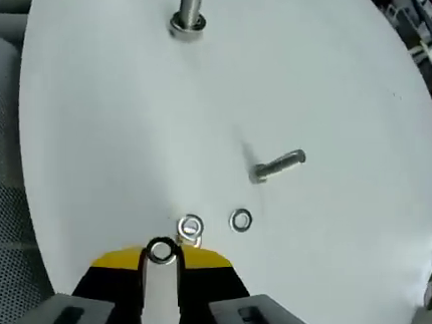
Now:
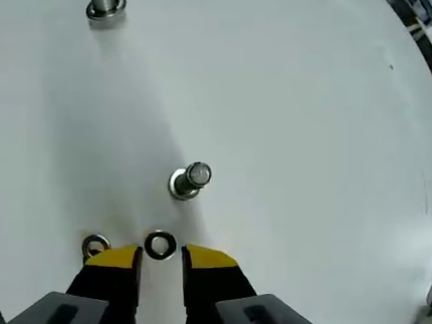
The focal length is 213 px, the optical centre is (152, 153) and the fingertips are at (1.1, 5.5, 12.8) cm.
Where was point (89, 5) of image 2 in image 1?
[174, 18]
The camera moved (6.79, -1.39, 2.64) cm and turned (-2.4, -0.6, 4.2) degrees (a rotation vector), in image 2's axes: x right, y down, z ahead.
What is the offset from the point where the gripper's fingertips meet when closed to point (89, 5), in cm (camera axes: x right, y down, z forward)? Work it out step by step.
In image 1: (174, 18)
Lens distortion: too large to triangulate
Estimated depth ≈ 15.1 cm
Right of the camera ≈ -5.6 cm
Down from the camera ≈ -13.3 cm
From the fingertips = (right, down, depth) - fingertips = (-5.6, -13.3, 15.1) - (1.1, 5.5, 12.8) = (-6.7, -18.8, 2.3) cm
Would closing now pinch that exact spot? no
